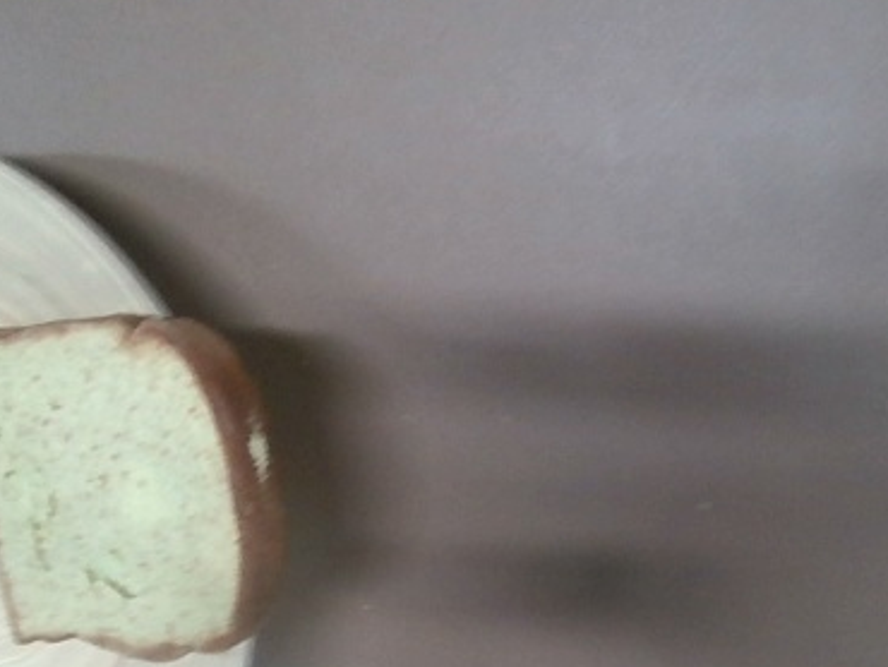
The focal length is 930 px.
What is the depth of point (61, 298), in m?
0.336
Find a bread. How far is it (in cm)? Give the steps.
Pixel: (118, 445)
Endpoints: (91, 320), (150, 658)
Size in pixels = √((150 - 91)² + (658 - 320)²) = 343 px
Actual size ≈ 11.6 cm
Depth = focal length × actual size / size in pixels = 930 × 11.6 / 343 = 31.5 cm
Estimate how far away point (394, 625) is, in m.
0.376
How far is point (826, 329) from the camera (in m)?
0.321
